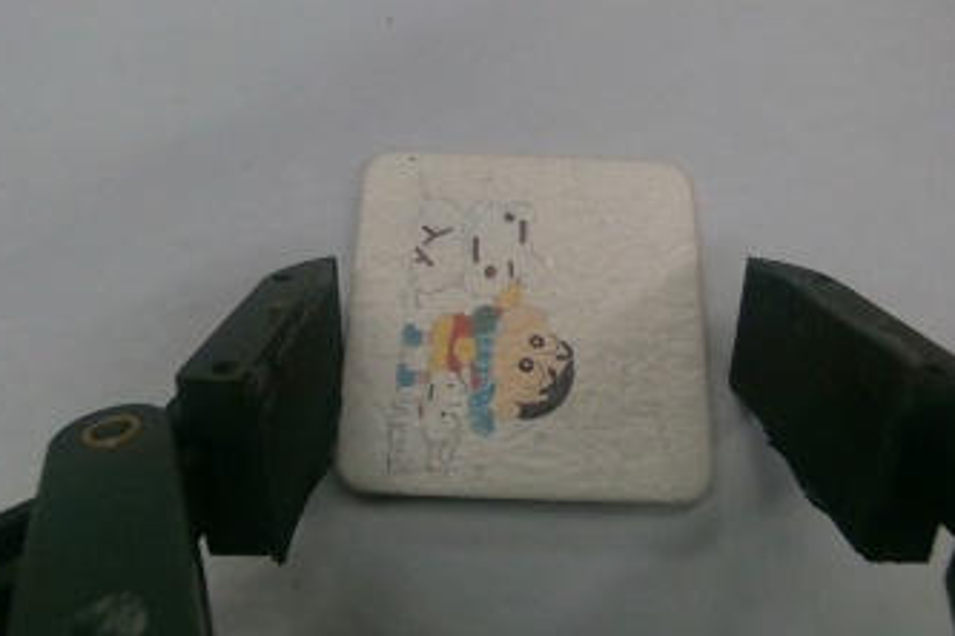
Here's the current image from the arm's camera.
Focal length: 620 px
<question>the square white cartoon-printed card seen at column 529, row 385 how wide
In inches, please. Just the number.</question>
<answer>2.0</answer>
